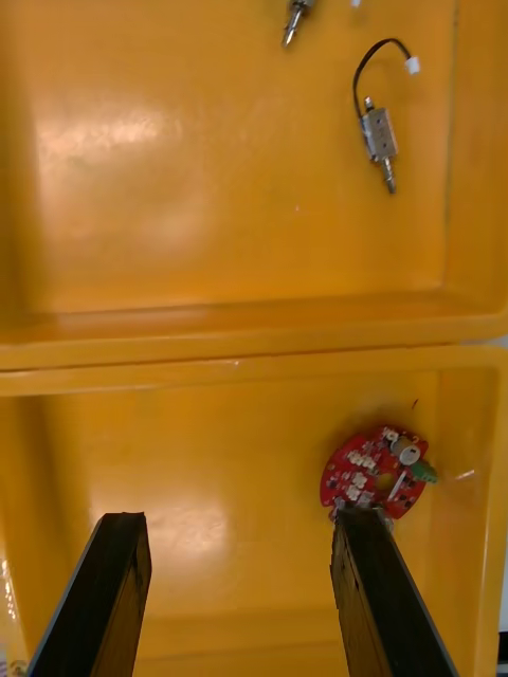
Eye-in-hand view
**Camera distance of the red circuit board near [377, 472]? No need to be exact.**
Around 0.32 m

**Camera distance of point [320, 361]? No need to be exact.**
Around 0.24 m

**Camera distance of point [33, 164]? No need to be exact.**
Around 0.27 m

